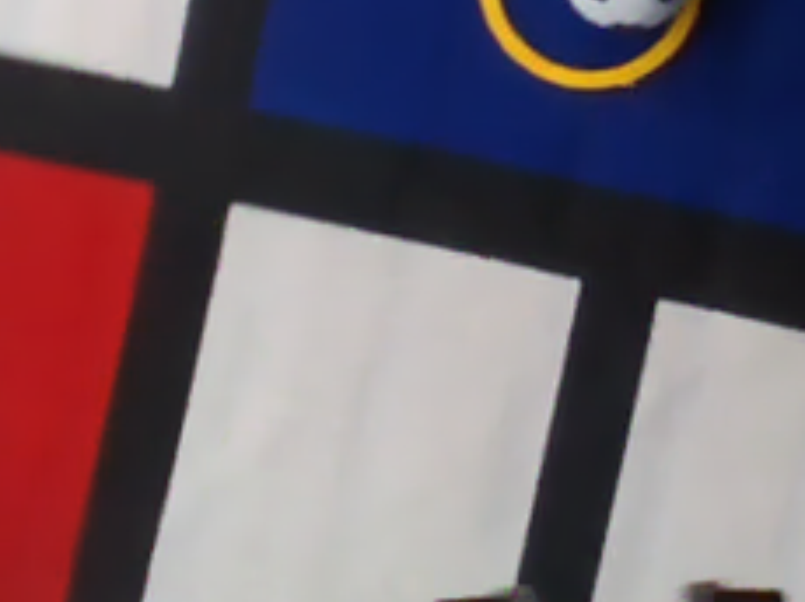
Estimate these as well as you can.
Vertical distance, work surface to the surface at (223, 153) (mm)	0
